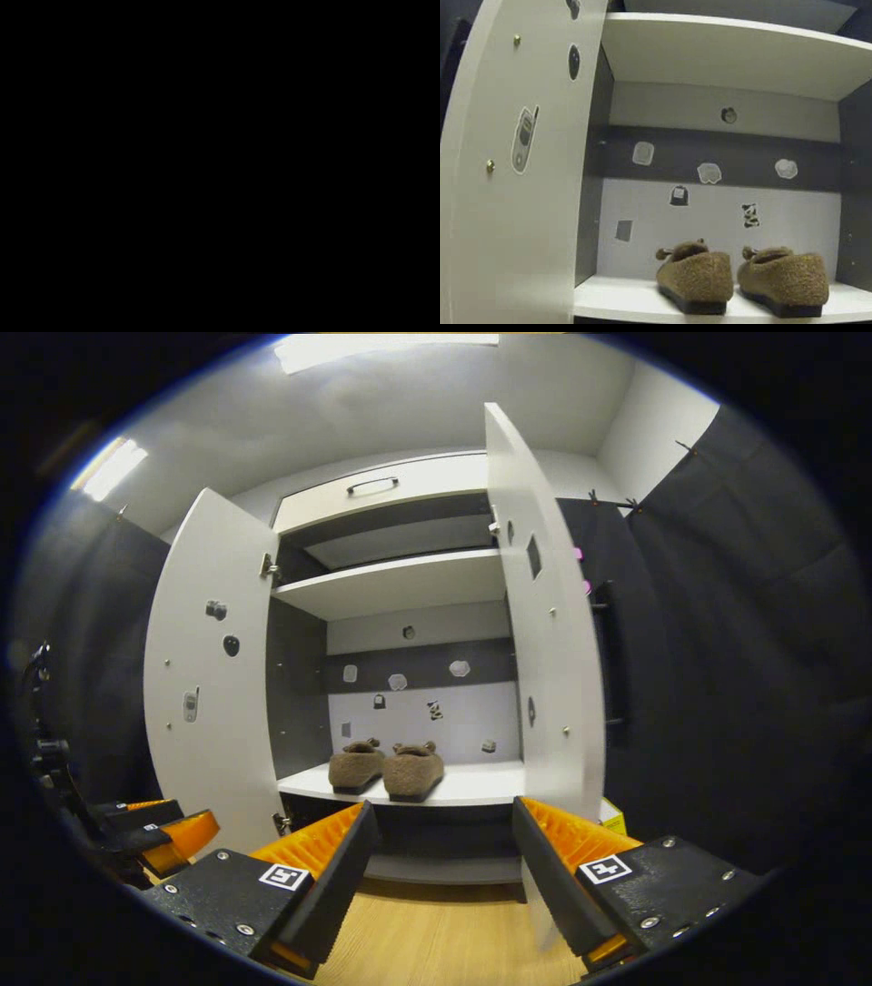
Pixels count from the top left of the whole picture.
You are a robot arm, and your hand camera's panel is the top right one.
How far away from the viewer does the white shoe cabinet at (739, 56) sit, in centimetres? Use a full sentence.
In camera coordinates, the white shoe cabinet at (739, 56) has a depth of 58.0 cm.

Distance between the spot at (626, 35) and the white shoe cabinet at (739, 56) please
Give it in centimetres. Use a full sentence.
The distance separating the spot at (626, 35) and the white shoe cabinet at (739, 56) is roughly 19.6 cm.

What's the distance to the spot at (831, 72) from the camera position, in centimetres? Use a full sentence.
Looking through the camera, the spot at (831, 72) is about 58.4 cm away.

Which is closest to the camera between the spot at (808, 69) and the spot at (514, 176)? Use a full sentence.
Looking at the spot at (808, 69) and the spot at (514, 176), the camera sits closer to the spot at (514, 176).

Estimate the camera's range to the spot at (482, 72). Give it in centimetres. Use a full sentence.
Looking through the camera, the spot at (482, 72) is about 18.8 cm away.

